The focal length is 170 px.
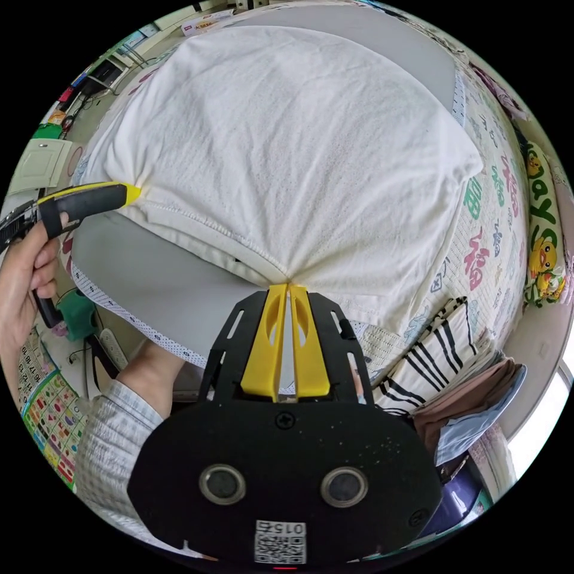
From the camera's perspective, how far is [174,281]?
164 mm

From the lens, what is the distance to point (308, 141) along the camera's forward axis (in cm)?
11.5

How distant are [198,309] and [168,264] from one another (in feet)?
0.198

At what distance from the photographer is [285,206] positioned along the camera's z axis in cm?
13.9

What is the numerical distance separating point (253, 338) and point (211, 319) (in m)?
0.128

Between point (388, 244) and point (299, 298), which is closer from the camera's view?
point (299, 298)

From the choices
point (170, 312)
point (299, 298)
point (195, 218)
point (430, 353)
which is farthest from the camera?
point (430, 353)

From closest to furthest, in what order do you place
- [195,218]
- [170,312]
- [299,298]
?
[299,298]
[195,218]
[170,312]

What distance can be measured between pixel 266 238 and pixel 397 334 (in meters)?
0.215

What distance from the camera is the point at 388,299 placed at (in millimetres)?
196

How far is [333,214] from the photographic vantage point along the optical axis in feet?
0.469

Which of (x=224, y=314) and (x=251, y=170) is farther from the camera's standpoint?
(x=224, y=314)

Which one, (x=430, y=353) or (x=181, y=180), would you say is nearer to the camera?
(x=181, y=180)

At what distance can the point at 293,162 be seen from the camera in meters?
0.123

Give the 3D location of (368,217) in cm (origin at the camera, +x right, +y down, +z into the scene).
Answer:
(8.1, -7.3, 14.5)

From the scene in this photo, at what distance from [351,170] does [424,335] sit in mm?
283

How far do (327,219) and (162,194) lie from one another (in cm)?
16.6

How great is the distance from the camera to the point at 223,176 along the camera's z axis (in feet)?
0.407

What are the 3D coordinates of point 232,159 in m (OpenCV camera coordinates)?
(-0.048, -0.117, 0.118)

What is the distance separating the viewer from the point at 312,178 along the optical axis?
0.425 ft

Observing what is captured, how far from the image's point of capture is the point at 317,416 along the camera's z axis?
0.150 feet

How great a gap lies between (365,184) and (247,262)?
5.42 inches

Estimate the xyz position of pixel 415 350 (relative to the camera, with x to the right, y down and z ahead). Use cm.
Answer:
(22.1, 10.0, 22.5)
